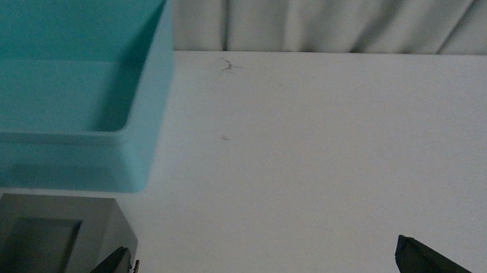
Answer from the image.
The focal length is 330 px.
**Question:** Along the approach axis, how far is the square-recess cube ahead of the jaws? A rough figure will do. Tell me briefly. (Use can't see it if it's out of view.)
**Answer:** Roughly 4 inches ahead of the tips.

